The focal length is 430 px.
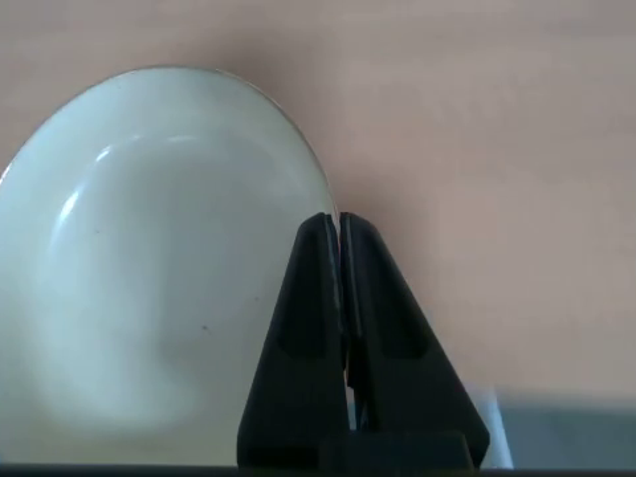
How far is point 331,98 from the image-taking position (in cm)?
19.9

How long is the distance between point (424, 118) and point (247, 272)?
0.342 feet

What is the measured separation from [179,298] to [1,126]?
0.159 metres

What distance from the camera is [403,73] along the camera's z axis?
0.199 metres

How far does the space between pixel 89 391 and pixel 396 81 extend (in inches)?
6.87

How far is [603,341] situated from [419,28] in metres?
0.153

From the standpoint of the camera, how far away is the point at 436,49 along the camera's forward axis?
0.201m

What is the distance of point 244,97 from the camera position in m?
0.136

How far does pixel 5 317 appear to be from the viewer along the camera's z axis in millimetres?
143

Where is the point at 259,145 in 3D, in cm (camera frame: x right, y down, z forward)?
(-1.9, -3.1, 14.2)

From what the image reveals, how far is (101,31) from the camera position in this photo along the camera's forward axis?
0.235 m

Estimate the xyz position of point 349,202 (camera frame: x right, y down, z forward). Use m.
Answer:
(0.013, -0.015, 0.181)

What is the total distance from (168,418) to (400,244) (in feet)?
0.339

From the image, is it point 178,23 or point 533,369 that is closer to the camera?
point 533,369

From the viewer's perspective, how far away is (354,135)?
0.191 meters

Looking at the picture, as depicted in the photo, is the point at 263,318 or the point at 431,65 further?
the point at 431,65

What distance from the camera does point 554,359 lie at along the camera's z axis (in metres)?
0.151

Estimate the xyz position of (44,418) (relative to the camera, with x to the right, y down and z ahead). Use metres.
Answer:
(-0.088, 0.058, 0.136)

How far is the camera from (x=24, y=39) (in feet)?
0.792

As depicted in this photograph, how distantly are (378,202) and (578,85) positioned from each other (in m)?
0.099
